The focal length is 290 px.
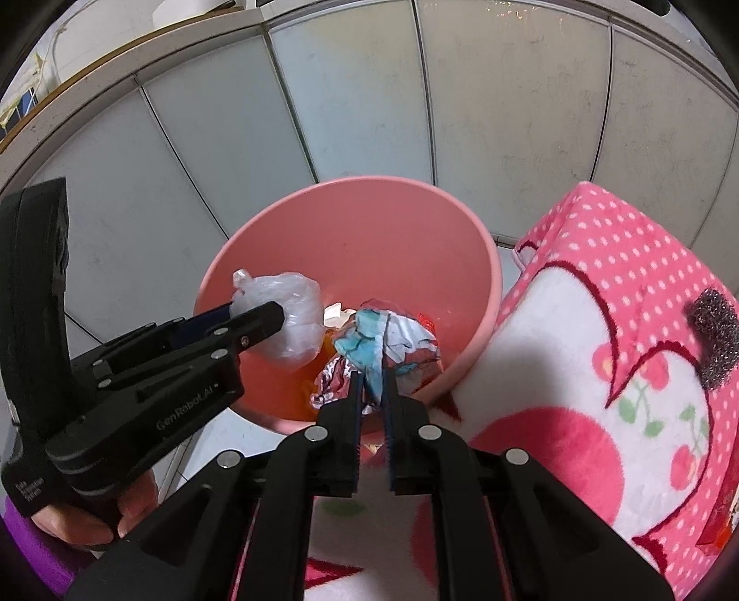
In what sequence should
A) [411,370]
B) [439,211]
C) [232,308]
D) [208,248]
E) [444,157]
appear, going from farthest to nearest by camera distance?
[444,157]
[208,248]
[439,211]
[232,308]
[411,370]

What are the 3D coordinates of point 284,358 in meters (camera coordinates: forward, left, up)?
(0.167, 0.053, -0.033)

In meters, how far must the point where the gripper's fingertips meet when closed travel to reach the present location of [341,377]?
0.017

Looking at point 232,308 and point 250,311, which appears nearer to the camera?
point 250,311

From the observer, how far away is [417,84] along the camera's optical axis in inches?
18.74

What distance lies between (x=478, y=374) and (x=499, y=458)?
6.2 centimetres

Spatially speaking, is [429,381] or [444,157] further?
[444,157]

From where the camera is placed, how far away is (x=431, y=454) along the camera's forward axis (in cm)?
7.0

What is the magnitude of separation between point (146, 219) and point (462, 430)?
57.5 cm

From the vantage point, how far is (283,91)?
1.897ft

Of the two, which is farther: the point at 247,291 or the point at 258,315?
the point at 247,291

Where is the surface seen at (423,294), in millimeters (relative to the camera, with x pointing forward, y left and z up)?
(309, -58, 11)

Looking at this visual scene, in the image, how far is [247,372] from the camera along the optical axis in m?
0.185

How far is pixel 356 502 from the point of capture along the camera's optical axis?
0.103 m

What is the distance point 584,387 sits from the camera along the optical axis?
0.378ft

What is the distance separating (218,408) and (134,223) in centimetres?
50.5

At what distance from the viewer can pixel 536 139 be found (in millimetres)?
464

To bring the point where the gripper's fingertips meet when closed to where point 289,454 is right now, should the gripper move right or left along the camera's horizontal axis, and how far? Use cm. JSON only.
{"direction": "left", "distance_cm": 2.3}

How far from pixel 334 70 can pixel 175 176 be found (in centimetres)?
43.2

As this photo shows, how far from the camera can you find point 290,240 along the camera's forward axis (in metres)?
0.270

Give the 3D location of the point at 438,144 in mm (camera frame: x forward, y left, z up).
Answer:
(589, -161, 382)

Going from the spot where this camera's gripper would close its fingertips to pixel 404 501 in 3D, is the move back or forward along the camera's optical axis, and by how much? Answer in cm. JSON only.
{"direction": "back", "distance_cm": 2.7}

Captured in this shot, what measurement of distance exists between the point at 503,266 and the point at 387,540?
74.9cm

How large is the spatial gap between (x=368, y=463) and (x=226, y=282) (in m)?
0.187

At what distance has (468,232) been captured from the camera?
192mm

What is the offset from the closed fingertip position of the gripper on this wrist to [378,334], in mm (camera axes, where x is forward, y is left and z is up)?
(9, -3, 22)

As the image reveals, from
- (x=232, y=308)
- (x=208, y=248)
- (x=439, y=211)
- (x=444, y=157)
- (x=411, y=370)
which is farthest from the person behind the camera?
(x=444, y=157)
